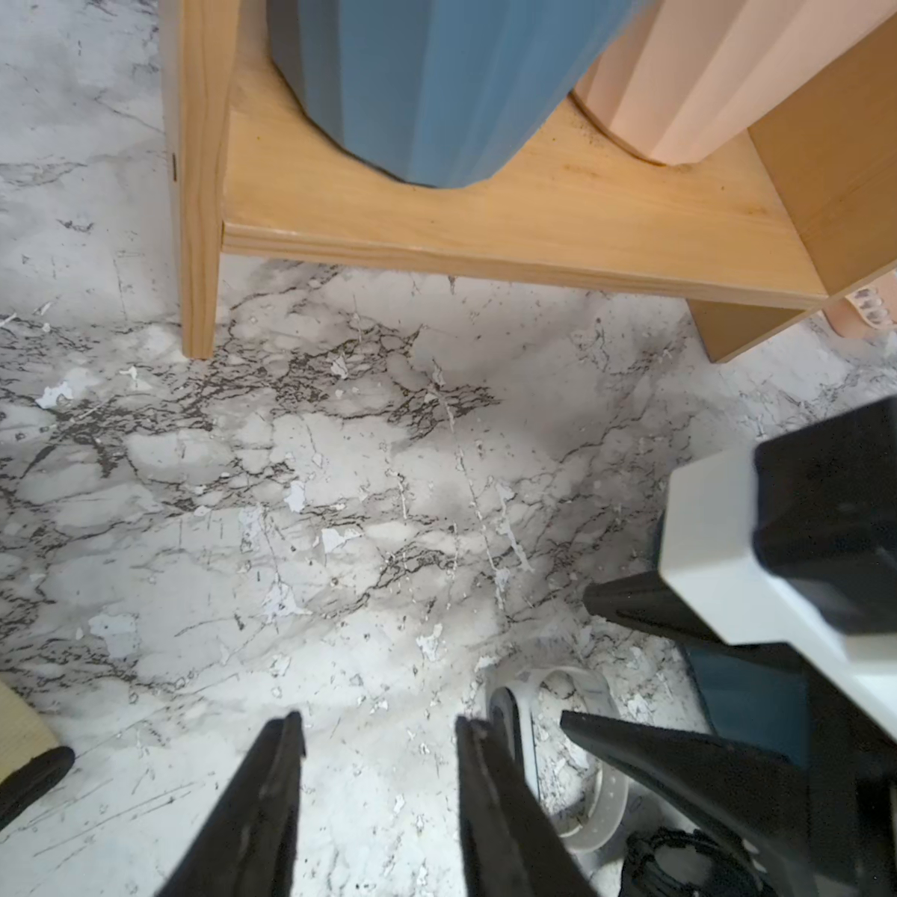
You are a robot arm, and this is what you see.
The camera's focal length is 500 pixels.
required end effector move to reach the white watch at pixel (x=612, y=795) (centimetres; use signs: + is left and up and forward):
(-10.6, -14.0, 7.4)
